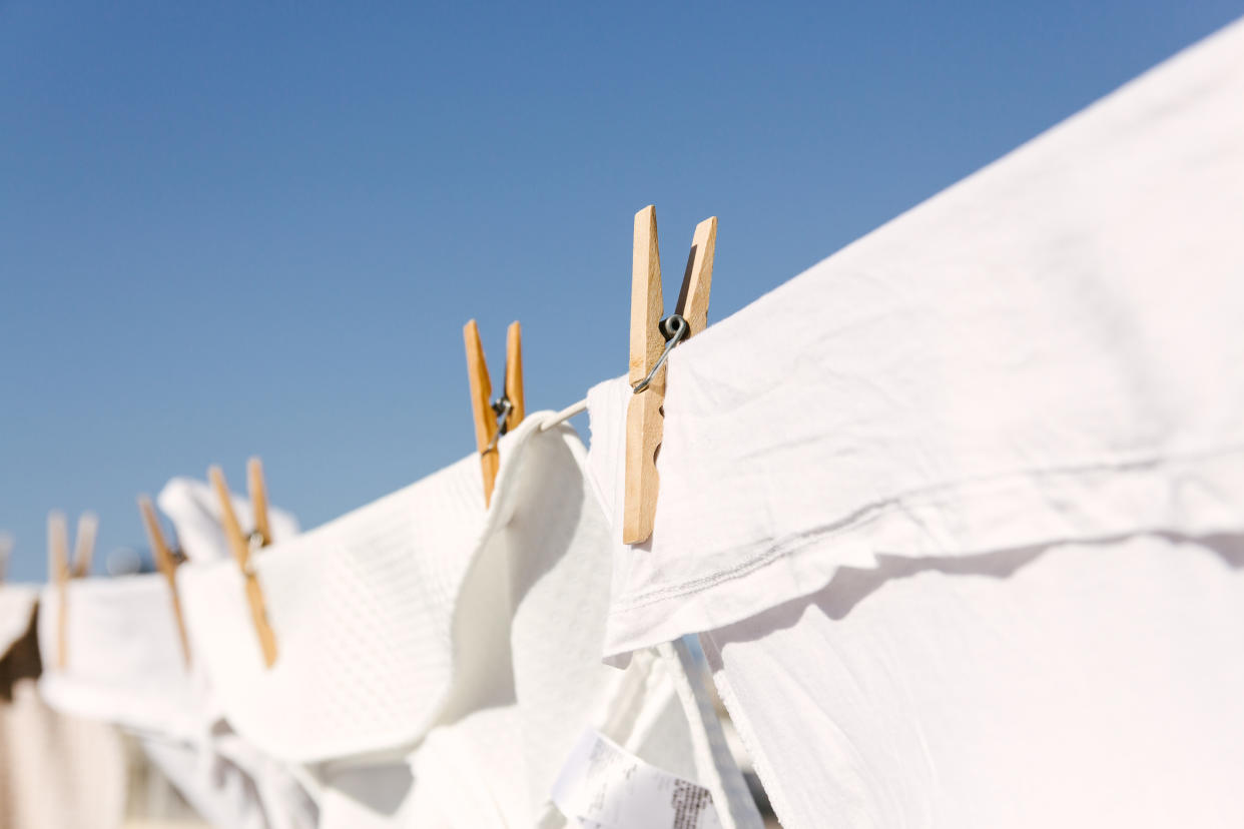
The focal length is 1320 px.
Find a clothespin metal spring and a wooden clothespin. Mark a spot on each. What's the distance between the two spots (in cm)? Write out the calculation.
Clothespin metal spring: pixel (672, 339), depth ≈ 28.0 cm
Wooden clothespin: pixel (654, 356), depth ≈ 28.0 cm
Gap in the image plane ≈ 0.5 cm
Depth gap = 28.0 − 28.0 = 0.0 cm
Straight-line distance = √(gap in the image plane² + depth gap²) = √(0.5² + 0.0²) = 0.5 cm
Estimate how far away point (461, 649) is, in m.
0.37
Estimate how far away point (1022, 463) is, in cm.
21.1
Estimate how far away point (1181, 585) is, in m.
0.20
